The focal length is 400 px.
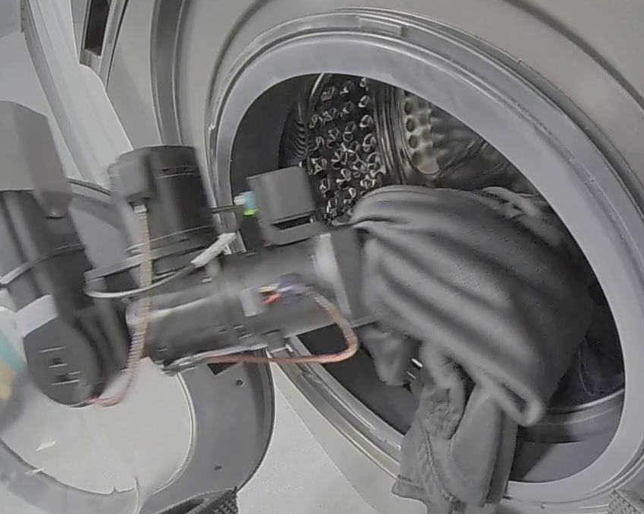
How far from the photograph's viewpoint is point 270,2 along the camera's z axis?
0.540ft

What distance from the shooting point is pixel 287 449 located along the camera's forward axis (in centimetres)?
85.0

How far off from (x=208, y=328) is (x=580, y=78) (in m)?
0.196

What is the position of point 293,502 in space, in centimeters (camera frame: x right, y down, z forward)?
(-7.5, 47.9, 70.2)

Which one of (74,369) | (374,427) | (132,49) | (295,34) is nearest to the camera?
(295,34)

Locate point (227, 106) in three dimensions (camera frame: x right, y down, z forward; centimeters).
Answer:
(-5.5, -8.5, 22.2)

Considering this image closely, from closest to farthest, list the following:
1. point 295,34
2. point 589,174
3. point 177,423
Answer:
point 589,174 → point 295,34 → point 177,423

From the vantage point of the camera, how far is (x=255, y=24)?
18.0 centimetres

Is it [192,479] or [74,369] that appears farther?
[192,479]

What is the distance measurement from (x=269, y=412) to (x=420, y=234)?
0.322 metres

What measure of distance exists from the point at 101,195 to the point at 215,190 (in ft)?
0.430

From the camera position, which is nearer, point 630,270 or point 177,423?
point 630,270

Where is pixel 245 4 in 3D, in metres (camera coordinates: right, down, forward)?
(-0.041, -0.121, 0.177)

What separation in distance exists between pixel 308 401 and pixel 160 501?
0.770 ft

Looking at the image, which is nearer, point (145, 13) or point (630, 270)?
point (630, 270)

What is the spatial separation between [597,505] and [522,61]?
0.231 meters

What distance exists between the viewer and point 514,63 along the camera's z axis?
98 mm

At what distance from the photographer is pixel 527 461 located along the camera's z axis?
0.234m

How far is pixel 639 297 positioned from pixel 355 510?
68.5cm

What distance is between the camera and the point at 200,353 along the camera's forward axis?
0.716ft

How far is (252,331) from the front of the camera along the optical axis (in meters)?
0.211

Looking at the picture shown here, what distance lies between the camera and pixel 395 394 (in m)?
0.354

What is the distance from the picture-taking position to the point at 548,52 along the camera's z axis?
0.090m
